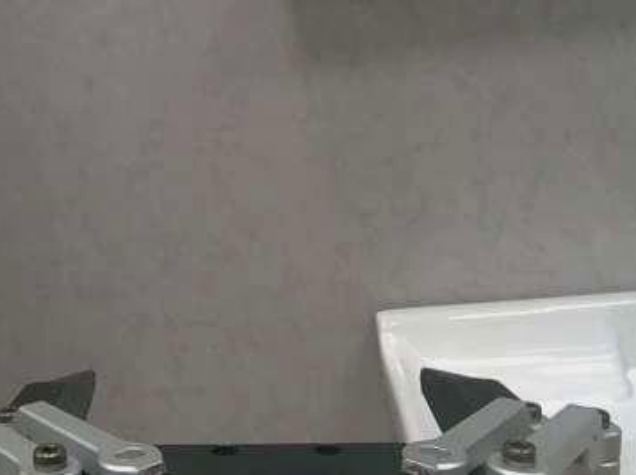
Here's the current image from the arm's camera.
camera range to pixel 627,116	9.2 centimetres
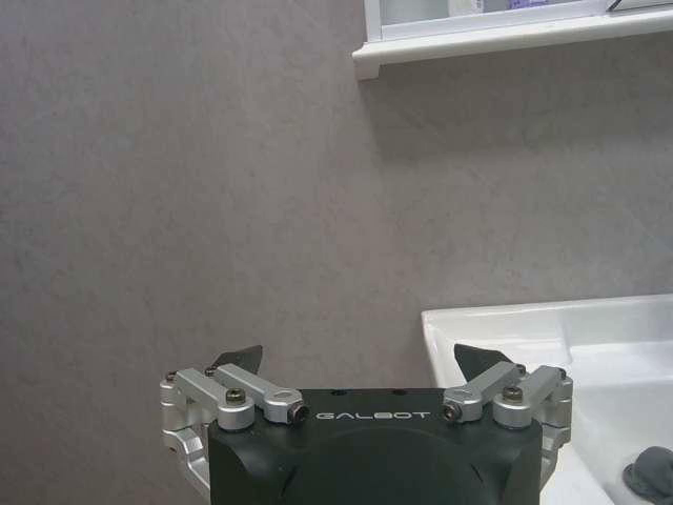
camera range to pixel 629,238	9.1 centimetres
